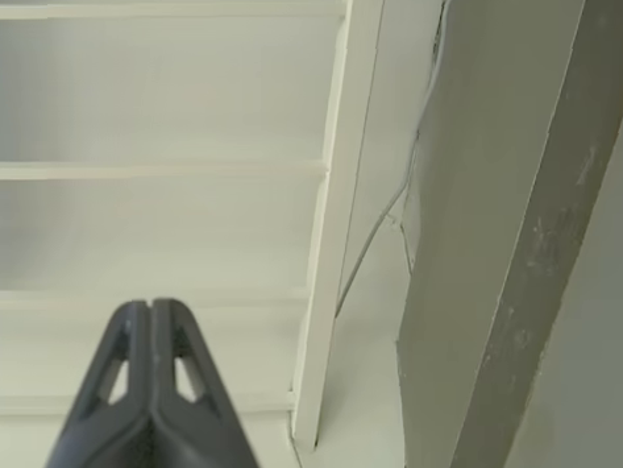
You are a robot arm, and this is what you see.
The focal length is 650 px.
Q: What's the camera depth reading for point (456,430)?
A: Around 0.950 metres
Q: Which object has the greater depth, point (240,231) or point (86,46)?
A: Point (240,231)
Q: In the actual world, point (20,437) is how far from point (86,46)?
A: Around 0.649 metres
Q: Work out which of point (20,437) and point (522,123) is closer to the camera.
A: Point (522,123)
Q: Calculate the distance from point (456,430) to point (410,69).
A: Around 0.539 metres
